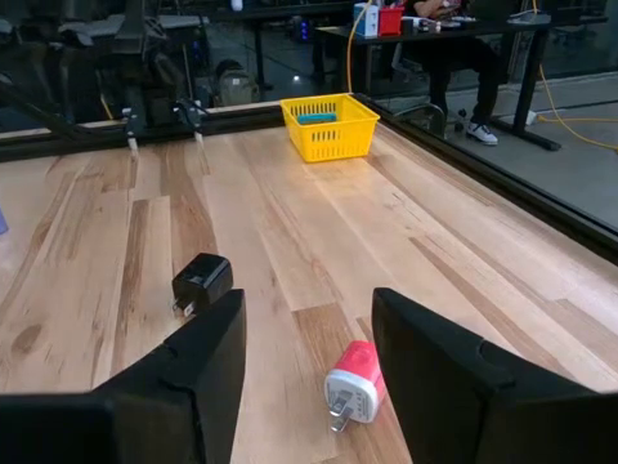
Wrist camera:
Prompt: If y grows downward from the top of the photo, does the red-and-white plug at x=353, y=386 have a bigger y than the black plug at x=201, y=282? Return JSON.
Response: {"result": "yes"}

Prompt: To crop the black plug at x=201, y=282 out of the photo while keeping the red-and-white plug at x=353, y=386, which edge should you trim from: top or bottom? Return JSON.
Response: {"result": "top"}

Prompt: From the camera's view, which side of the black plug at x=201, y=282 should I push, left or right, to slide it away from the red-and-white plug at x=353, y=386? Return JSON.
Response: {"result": "right"}

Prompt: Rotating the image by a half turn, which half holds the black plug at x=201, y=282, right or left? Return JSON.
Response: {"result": "right"}

